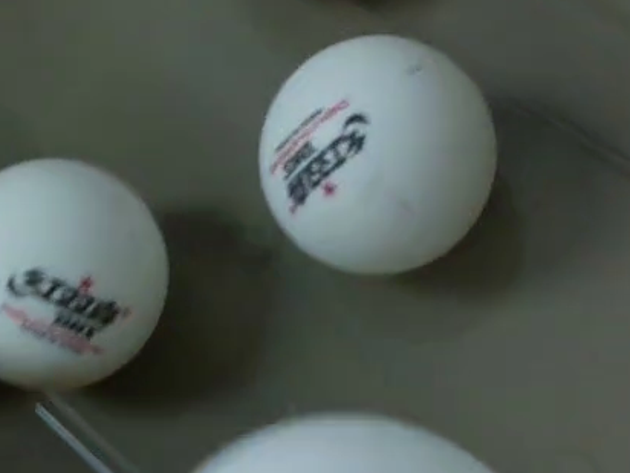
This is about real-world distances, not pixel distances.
[request] How distant is the spot at pixel x=574, y=355 from the spot at pixel x=462, y=440? Round it.
[reply] Roughly 1 inch
[request] What distance is the spot at pixel x=574, y=355 from the camera at? Round it.
[reply] Roughly 9 inches
[request] Tell me how far it is between the spot at pixel x=462, y=458 and the spot at pixel x=347, y=231. Round it.
[reply] Roughly 4 inches
[request] Of the spot at pixel x=462, y=458 and the spot at pixel x=347, y=231, which has the smaller depth?
[reply] The spot at pixel x=462, y=458
[request] What's the range from the camera to the spot at pixel x=621, y=383? Round it.
[reply] Roughly 9 inches
[request] Depth of the spot at pixel x=331, y=276 from the viewer? Round it.
[reply] Roughly 10 inches
[request] Based on this photo, what's the distance between the spot at pixel x=331, y=276 and the spot at pixel x=552, y=472? Round it.
[reply] Roughly 2 inches
[request] Can you tell how far the spot at pixel x=462, y=440 is from the camera? Round it.
[reply] Roughly 9 inches
